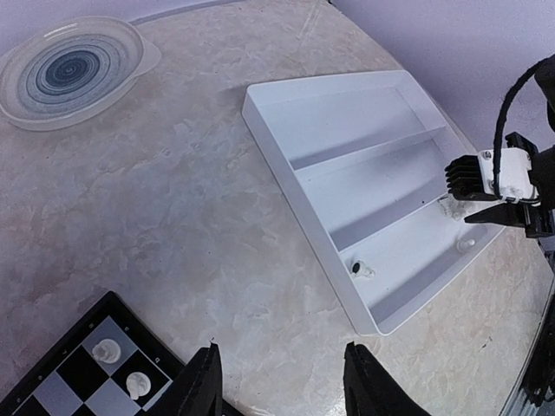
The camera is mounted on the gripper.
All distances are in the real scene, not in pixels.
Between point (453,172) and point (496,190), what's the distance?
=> about 4 centimeters
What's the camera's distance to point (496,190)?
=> about 20 centimeters
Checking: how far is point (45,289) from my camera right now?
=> about 19 centimeters
